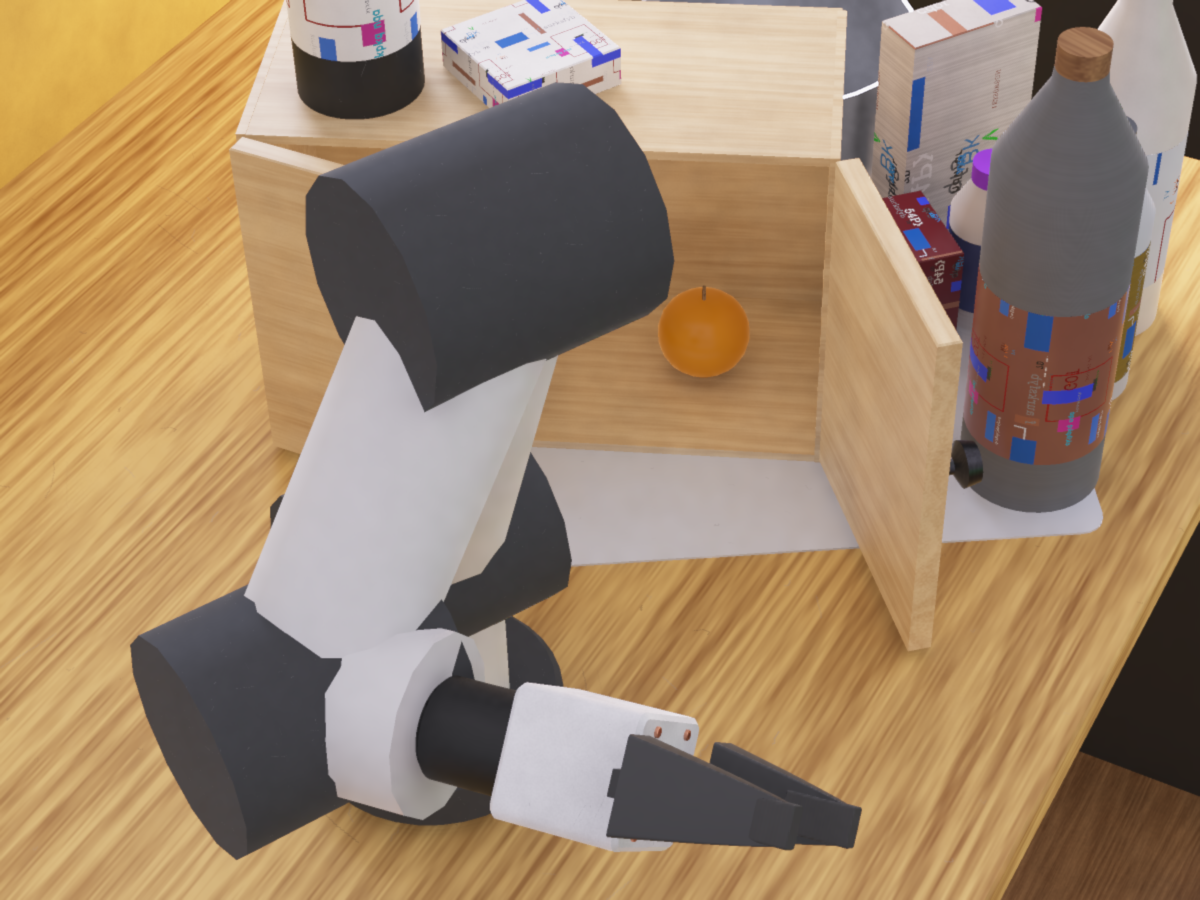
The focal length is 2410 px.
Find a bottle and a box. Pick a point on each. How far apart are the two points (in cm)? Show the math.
Bottle: at (1054, 284), depth ≈ 136.4 cm
Box: at (529, 51), depth ≈ 140.5 cm
Gap in the image plane ≈ 32.9 cm
Depth gap = 140.5 - 136.4 = 4.1 cm
Total distance = √(gap in the image plane² + depth gap²) = √(32.9² + 4.1²) = 33.2 cm
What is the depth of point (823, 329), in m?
1.449
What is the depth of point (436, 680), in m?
1.051
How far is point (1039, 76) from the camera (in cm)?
203.3
